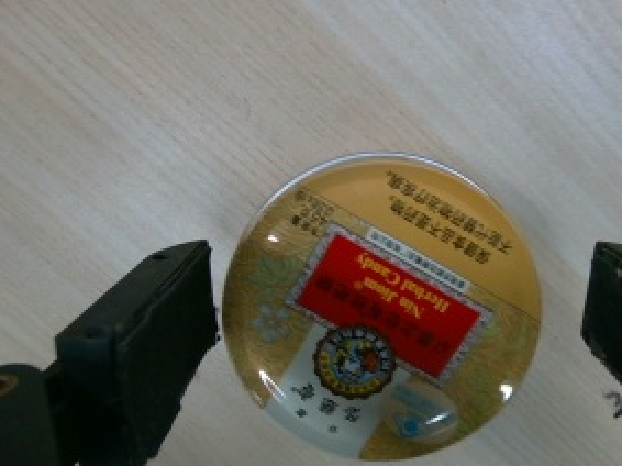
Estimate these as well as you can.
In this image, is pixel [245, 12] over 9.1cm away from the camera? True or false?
True
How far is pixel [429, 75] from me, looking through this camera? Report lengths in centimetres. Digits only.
11.3
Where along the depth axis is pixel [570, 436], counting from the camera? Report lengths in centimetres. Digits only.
13.0
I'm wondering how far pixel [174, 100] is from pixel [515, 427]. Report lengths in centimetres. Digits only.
12.7
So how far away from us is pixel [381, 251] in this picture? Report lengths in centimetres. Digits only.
9.9
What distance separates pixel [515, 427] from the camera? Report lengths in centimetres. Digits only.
13.1
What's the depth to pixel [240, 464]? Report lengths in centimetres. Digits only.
13.9
